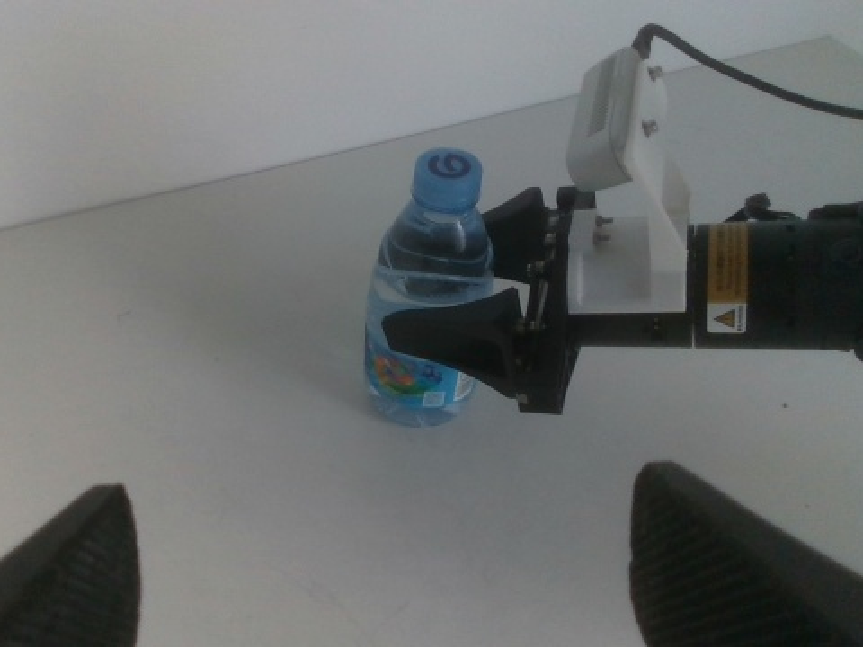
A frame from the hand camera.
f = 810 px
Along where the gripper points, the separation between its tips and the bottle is 10.1 in.
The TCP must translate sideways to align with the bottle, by 1.0 in to the right.
